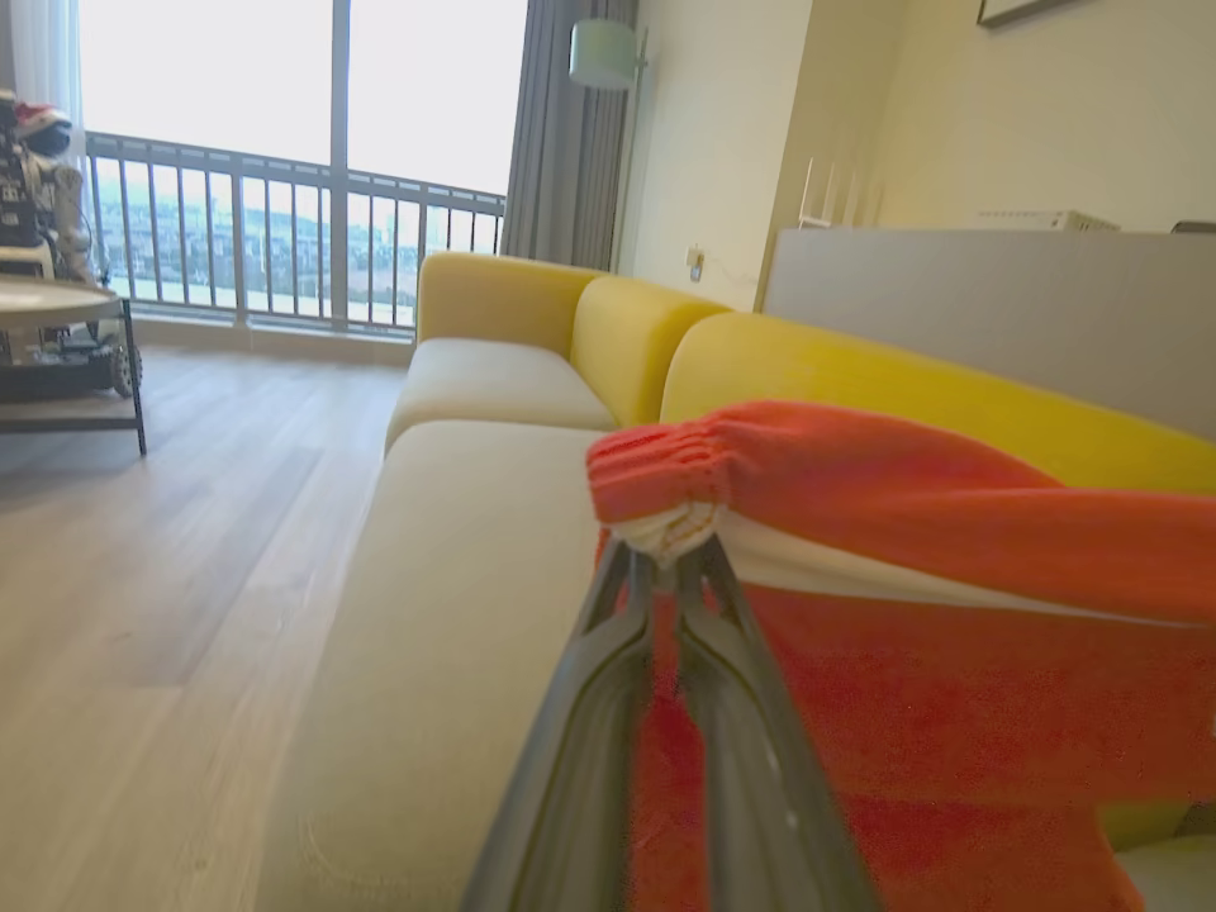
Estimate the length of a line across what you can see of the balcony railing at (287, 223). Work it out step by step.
Actual span ≈ 69.2 cm
Edge pixels: (274, 317), (297, 162)
Span in pixels = sqrt((297 - 274)^2 + (317 - 162)^2) = 157 px
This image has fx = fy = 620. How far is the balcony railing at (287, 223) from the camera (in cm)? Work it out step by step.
Depth = focal length * actual span / span in pixels = 620 * 69.2 / 157 = 273.3 cm
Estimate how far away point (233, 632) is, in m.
1.065
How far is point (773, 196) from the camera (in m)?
1.556
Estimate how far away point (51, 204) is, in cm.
172.1
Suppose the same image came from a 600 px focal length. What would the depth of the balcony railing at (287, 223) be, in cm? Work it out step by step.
Depth = focal length * actual span / span in pixels = 600 * 69.2 / 157 = 264.5 cm
